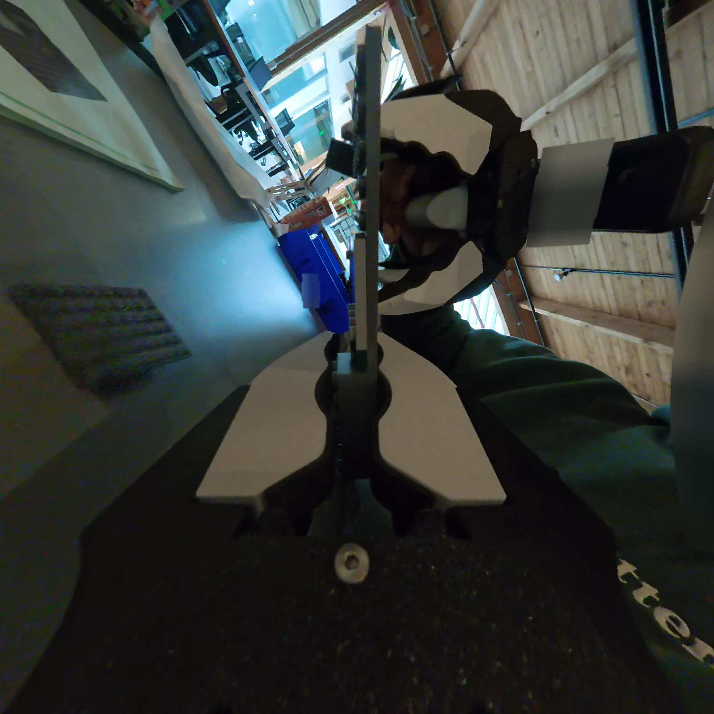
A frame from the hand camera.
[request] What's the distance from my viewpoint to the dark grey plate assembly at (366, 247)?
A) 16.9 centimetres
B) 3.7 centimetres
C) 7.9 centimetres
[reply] C) 7.9 centimetres
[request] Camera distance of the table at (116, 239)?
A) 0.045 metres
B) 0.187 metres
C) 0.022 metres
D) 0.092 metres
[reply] B) 0.187 metres
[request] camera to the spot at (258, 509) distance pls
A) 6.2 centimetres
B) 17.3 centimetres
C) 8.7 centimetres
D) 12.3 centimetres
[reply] A) 6.2 centimetres
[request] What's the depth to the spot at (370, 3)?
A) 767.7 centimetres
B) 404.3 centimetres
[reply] B) 404.3 centimetres
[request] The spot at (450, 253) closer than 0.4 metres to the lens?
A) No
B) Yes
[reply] B) Yes
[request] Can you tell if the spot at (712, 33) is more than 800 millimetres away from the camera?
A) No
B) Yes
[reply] B) Yes
